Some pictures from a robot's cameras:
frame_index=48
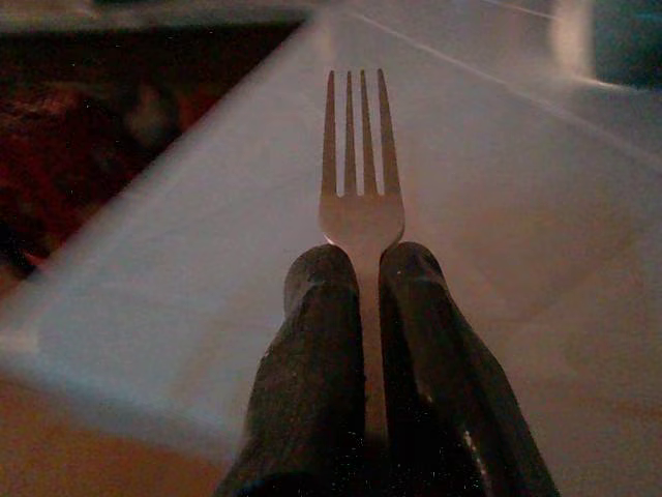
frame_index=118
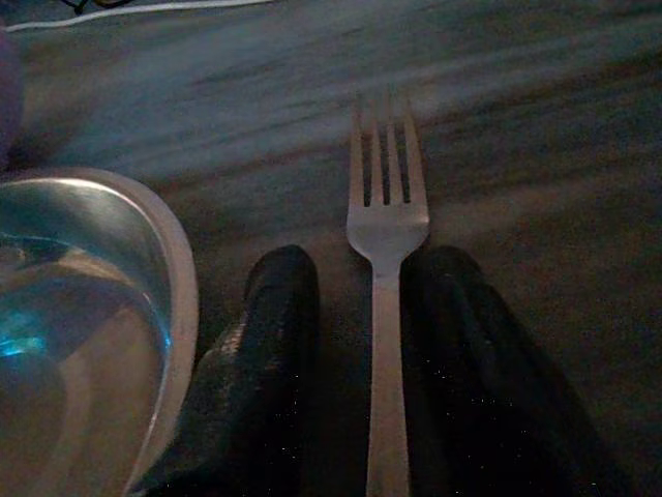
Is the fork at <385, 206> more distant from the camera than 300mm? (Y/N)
N
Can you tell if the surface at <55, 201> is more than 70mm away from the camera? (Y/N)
Y
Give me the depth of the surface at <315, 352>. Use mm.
About 91mm
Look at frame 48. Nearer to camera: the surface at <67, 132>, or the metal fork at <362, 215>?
The metal fork at <362, 215>
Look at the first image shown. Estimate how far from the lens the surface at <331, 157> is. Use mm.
About 137mm
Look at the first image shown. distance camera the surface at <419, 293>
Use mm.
About 73mm
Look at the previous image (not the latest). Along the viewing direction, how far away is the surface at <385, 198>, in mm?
About 117mm
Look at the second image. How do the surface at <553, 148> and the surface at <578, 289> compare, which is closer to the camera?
The surface at <578, 289>
